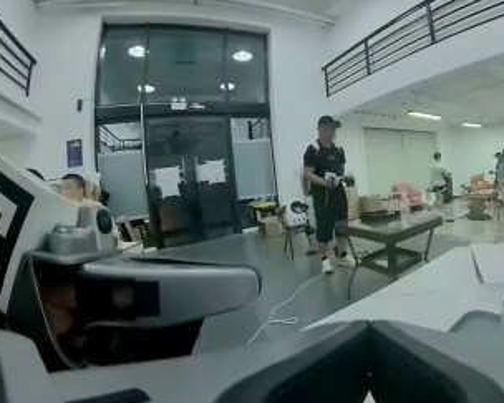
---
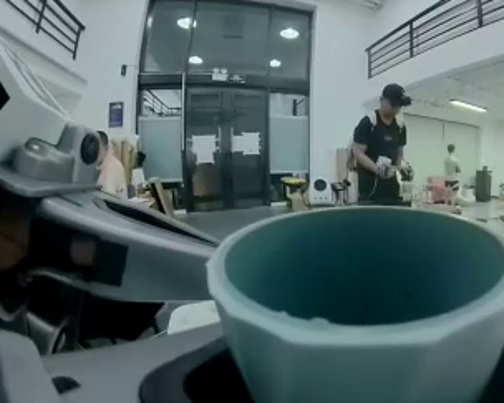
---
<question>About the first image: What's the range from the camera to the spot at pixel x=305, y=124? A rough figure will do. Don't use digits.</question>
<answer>five hundred seventy centimetres</answer>
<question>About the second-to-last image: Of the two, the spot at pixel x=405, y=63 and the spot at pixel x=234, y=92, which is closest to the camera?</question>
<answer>the spot at pixel x=405, y=63</answer>
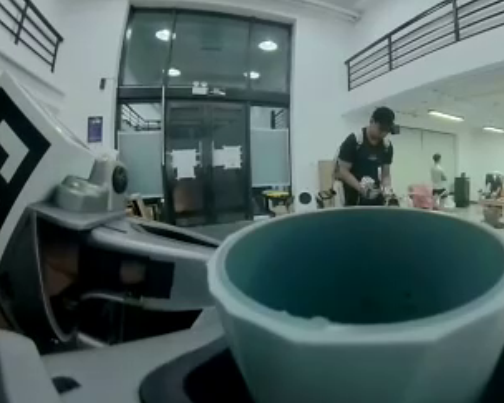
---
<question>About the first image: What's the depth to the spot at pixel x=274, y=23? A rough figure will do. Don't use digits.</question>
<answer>five hundred thirty-two centimetres</answer>
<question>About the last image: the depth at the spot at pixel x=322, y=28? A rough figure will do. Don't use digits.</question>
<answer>five hundred nineteen centimetres</answer>
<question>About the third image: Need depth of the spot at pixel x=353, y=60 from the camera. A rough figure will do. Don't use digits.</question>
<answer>five hundred eleven centimetres</answer>
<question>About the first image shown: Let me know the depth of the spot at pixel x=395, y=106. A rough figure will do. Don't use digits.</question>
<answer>four hundred sixty-three centimetres</answer>
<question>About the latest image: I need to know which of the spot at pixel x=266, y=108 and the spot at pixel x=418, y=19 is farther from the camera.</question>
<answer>the spot at pixel x=266, y=108</answer>
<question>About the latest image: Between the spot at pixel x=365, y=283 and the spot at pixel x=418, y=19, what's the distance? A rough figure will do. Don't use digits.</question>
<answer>four hundred ninety-five centimetres</answer>
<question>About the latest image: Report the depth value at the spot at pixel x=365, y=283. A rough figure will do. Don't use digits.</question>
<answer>ten centimetres</answer>
